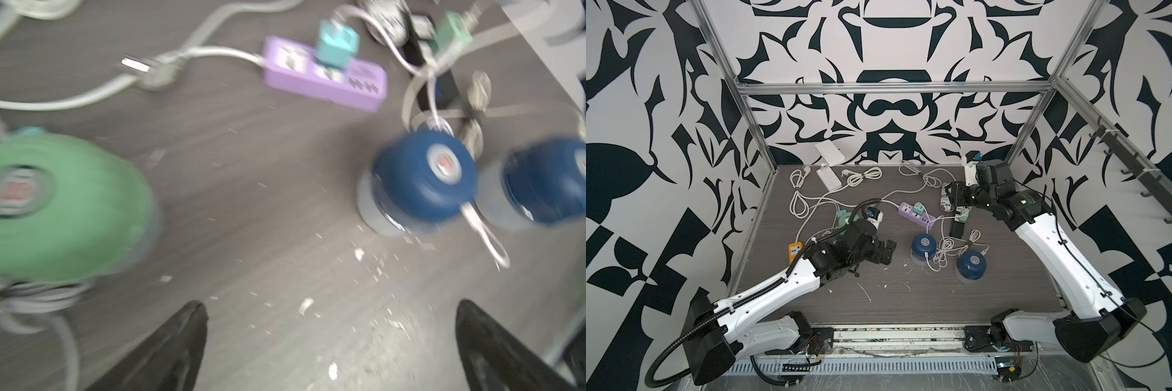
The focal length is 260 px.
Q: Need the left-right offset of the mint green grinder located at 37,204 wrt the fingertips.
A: 16.1cm left.
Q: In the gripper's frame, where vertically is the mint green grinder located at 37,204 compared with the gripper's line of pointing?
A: 0.8cm up.
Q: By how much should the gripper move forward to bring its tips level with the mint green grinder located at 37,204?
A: 5.8cm.
